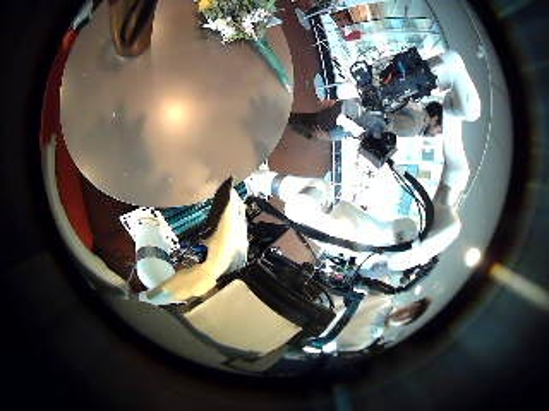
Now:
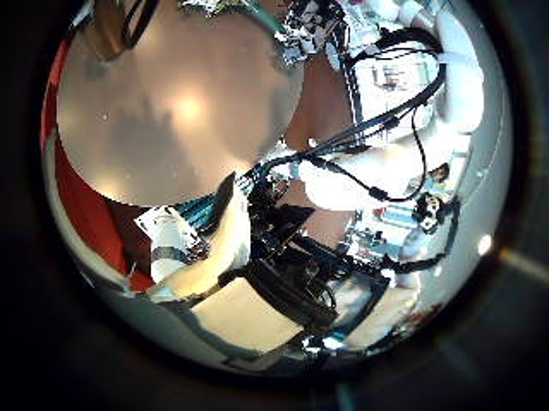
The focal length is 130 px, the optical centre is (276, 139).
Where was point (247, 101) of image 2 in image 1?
[242, 123]
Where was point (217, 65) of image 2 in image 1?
[221, 87]
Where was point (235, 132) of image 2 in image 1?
[228, 149]
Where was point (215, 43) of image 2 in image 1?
[223, 67]
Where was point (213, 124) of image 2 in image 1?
[210, 138]
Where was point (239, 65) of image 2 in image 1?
[239, 91]
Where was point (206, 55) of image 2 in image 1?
[214, 76]
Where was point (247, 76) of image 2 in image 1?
[245, 101]
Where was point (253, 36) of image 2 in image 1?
[255, 66]
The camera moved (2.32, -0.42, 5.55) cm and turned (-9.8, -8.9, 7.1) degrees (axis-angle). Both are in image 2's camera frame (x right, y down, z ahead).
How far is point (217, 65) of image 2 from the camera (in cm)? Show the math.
In image 1: (221, 87)
Lens distortion: too large to triangulate
Depth by eye ~ 28.2 cm
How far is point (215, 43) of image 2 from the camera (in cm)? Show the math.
In image 1: (223, 67)
Lens distortion: too large to triangulate
Depth by eye ~ 26.9 cm
